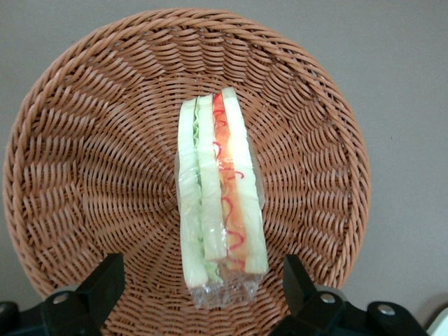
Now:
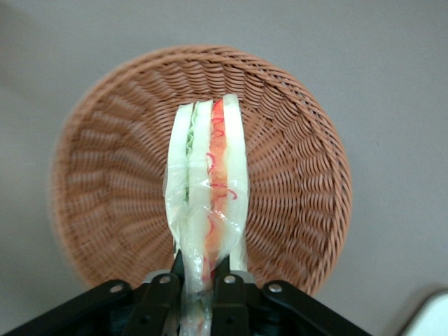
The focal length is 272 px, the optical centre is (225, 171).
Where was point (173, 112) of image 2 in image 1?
[161, 94]
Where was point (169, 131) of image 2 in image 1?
[155, 116]
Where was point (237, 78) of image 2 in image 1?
[240, 53]
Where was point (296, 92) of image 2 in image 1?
[309, 71]
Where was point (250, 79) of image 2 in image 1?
[255, 54]
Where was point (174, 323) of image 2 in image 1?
on the gripper
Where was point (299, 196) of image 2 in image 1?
[305, 194]
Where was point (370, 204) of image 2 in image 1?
[381, 204]
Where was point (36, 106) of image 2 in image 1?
out of view
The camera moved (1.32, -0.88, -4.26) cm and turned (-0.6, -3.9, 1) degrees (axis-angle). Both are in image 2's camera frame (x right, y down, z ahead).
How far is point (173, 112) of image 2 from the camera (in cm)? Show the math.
In image 1: (161, 94)
Lens distortion: small
Without the rotation = (161, 94) rotated by (0.6, 3.9, -1) degrees = (179, 93)
Shift in y = 93 − 112 = -19 px
Pixels from centre = 93 − 171 = -78 px
Depth = (focal length × move down − pixels from centre × move ahead) ÷ shift = (272 × (-0.88) − (-78) × (-4.26)) ÷ (-19) = (-239.36 − 332.28) ÷ (-19) = -571.64 ÷ (-19) = 30.1 cm
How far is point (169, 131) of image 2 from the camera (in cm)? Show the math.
In image 1: (155, 116)
Lens distortion: small
Without the rotation = (155, 116) rotated by (0.6, 3.9, -1) degrees = (173, 115)
Shift in y = 115 − 131 = -16 px
Pixels from centre = 115 − 171 = -56 px
Depth = (focal length × move down − pixels from centre × move ahead) ÷ shift = (272 × (-0.88) − (-56) × (-4.26)) ÷ (-16) = (-239.36 − 238.56) ÷ (-16) = -477.92 ÷ (-16) = 29.9 cm
